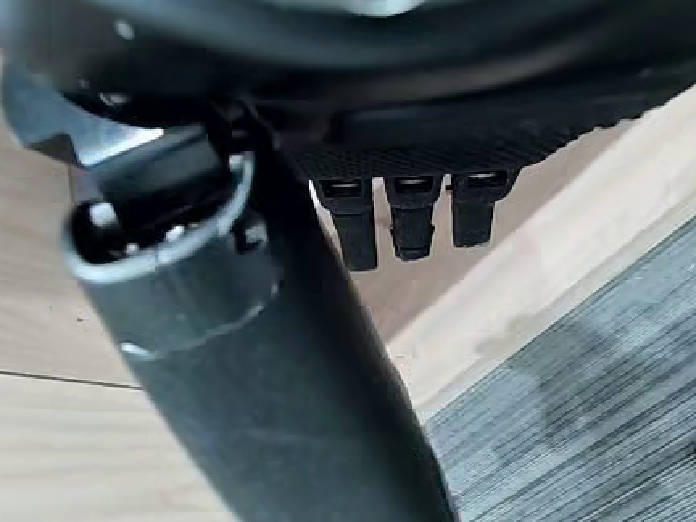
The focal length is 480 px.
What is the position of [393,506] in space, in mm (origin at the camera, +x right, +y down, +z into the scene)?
(6, 32, 61)

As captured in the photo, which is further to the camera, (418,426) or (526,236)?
(526,236)

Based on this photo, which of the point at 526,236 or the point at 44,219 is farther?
the point at 526,236

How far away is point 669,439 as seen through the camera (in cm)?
50.7

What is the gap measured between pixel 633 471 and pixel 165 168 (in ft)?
2.036

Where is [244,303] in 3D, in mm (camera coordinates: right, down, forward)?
(-11, 5, 52)

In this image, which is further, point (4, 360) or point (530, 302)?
point (530, 302)

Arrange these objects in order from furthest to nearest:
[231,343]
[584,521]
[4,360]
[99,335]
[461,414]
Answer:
[461,414] → [584,521] → [99,335] → [4,360] → [231,343]

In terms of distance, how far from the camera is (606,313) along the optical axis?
1.868 feet

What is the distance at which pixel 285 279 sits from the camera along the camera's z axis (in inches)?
2.13

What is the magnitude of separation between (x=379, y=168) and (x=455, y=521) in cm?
5.5

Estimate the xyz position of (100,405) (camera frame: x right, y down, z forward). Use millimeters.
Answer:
(-168, 99, 330)

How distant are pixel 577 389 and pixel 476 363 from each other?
0.121 meters

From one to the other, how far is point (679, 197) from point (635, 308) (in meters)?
0.130

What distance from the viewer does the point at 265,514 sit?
0.061 metres

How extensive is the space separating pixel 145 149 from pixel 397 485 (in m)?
0.051

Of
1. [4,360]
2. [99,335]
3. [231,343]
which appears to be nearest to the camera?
[231,343]

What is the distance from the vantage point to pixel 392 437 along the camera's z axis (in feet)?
0.203

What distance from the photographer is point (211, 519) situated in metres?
0.338

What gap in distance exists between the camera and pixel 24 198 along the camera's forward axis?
1.417 feet

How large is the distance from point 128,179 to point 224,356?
0.073ft

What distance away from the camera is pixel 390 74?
52 millimetres

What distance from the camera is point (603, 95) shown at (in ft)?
0.184
